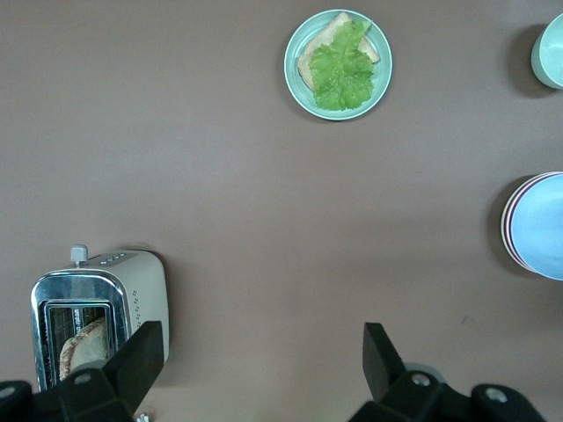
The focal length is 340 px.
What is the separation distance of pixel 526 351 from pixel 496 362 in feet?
0.210

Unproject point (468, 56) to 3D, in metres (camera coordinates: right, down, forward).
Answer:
(0.350, -0.301, 0.642)

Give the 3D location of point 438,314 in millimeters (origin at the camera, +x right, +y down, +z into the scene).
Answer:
(313, 202, 688)

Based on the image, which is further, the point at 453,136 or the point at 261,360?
the point at 261,360

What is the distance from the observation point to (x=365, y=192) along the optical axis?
668 millimetres

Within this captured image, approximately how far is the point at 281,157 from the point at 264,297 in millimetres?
282

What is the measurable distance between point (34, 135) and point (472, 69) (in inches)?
33.95

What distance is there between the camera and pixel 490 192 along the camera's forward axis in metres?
0.664

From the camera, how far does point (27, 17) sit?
25.52 inches

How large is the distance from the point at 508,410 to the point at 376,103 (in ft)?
2.072

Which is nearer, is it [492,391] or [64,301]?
[492,391]

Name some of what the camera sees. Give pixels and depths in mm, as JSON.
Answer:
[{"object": "toaster", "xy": [96, 316], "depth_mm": 540}, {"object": "light blue plate", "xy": [544, 223], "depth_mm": 649}]

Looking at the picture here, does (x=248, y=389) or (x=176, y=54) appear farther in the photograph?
(x=248, y=389)

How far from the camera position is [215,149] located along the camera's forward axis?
666 millimetres

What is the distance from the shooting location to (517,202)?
0.629 m

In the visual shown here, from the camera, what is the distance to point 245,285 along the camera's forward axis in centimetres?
68.9

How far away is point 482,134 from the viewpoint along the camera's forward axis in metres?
0.655

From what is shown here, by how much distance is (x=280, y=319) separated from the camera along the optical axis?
0.694m
